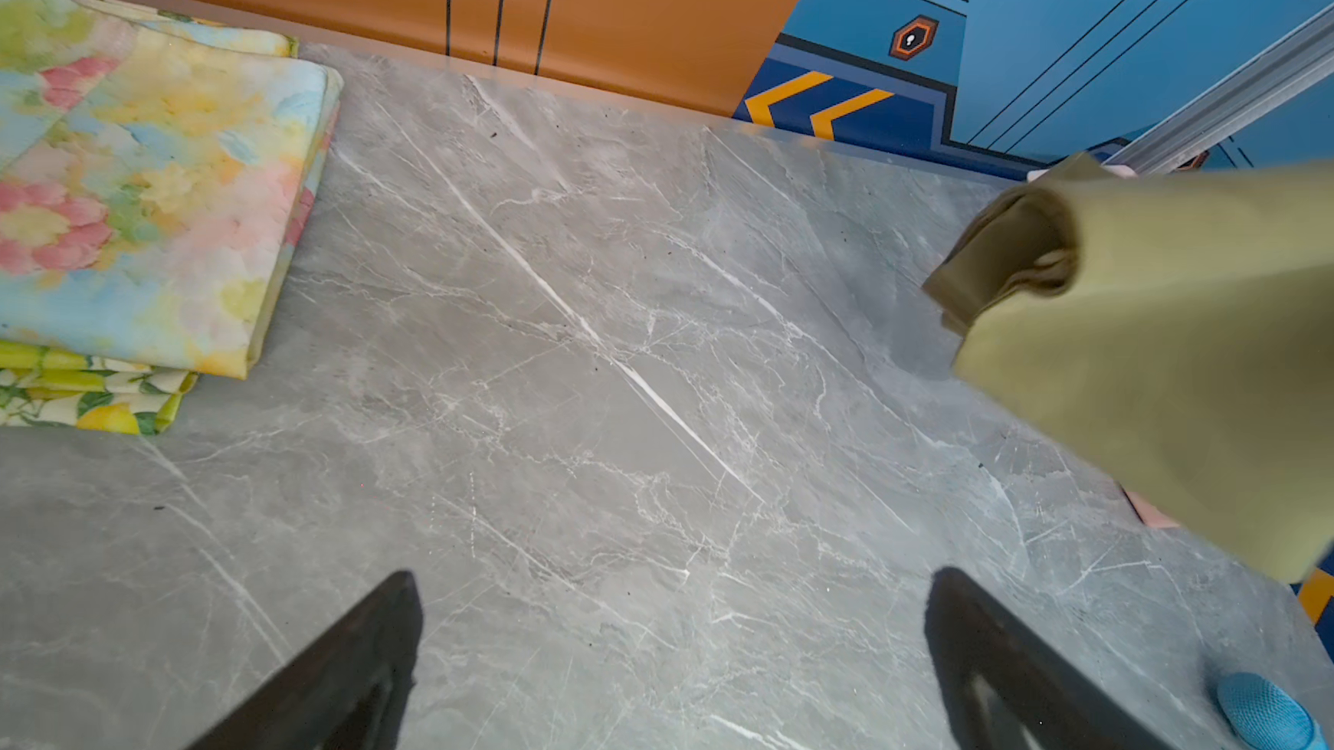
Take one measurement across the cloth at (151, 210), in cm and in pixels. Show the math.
True span ≈ 22.3 cm
Edge pixels: (151, 9), (151, 432)
Span in the image = 432 - 9 = 423 px
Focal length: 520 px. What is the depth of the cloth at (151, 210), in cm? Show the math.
Depth = focal length * true span / span in the image = 520 * 22.3 / 423 = 27.4 cm
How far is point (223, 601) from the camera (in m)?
0.224
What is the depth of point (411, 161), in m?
0.354
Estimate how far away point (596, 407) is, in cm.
32.7
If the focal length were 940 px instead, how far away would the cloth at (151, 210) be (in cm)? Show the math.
Depth = focal length * true span / span in the image = 940 * 22.3 / 423 = 49.6 cm
